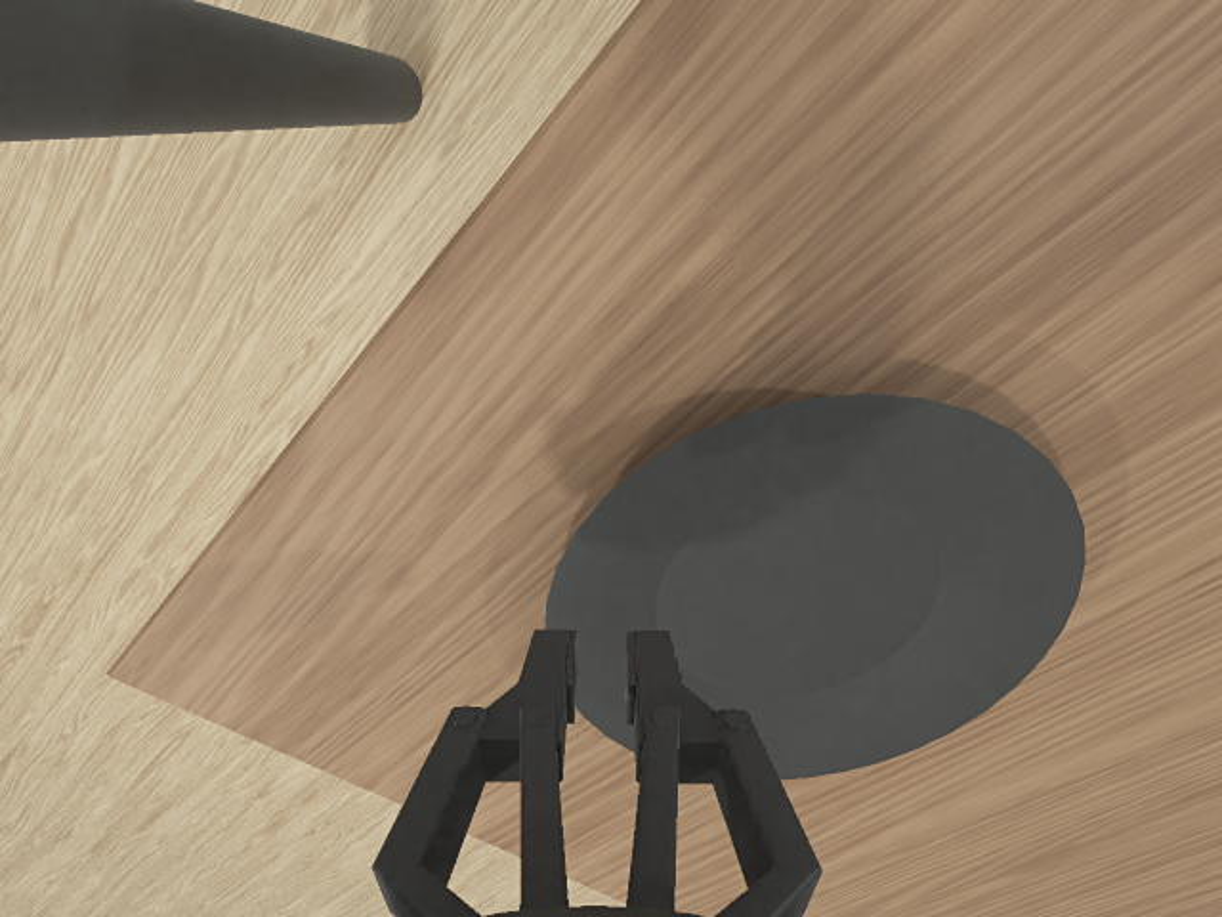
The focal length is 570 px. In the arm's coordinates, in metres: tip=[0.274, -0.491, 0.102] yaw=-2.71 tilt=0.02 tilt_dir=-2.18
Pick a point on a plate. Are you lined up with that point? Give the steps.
Plate: pixel (829, 575)
Spot straight below the gripper: (601, 542)
Offset right in the picture: about 0.082 m
Offset up in the picture: about -0.025 m
Picture right, in the arm's axes = (cos(yaw), sin(yaw)) = (cos(-2.71), sin(-2.71)) = (-0.908, -0.418)
Picture up, in the arm's axes = (-sin(yaw), cos(yaw)) = (0.418, -0.908)
Move = offset right * picture right + offset up * picture up = 0.082 * (-0.908, -0.418) + (-0.025) * (0.418, -0.908) = (-0.085, -0.012) m
Goal = tip + move = (0.274, -0.491) + (-0.085, -0.012) = (0.189, -0.503) m
Length of the move = sqrt((-0.085)^2 + (-0.012)^2) = 0.086 m
Lined up (within 0.02 m)? 0.086 >= 0.02, so no
